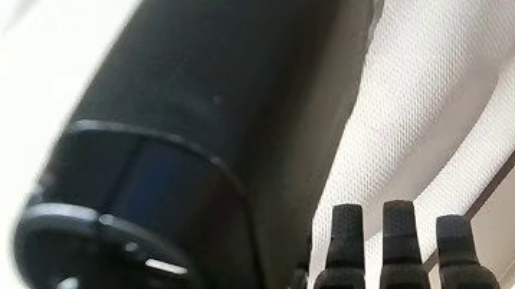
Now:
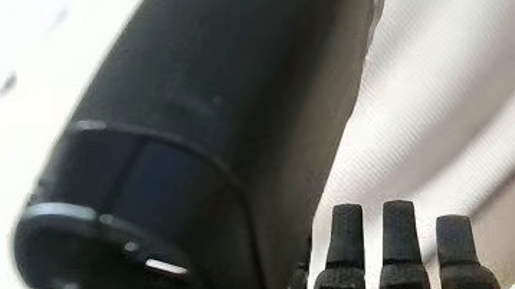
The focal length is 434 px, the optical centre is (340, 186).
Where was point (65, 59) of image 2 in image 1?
out of view
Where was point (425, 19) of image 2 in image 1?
[396, 23]
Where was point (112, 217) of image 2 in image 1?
on the gripper
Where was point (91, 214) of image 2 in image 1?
on the gripper
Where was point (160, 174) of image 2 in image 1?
on the gripper
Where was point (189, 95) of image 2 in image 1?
on the gripper
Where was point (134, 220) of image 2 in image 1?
on the gripper
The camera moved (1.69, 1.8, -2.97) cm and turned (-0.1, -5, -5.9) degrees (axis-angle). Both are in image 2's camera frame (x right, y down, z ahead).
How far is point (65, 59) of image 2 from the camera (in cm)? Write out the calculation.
In image 1: out of view, so can't triangulate
Estimated depth ≈ 53.4 cm
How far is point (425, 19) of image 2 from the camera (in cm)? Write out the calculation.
In image 1: (396, 23)
Lens distortion: small
With the camera's turn undone = (396, 23) rotated by (0.1, 5, 5.9) degrees = (452, 28)
Parallax in x = 452 - 425 = 27 px
Pixels from centre = 452 - 340 = 112 px
Depth = (focal length * move right - pixels from centre * move ahead) / parallax = (434 * 1.69 - 112 * (-2.97)) / 27 = (733.46 - (-332.64)) / 27 = 1066.1 / 27 = 39.5 cm
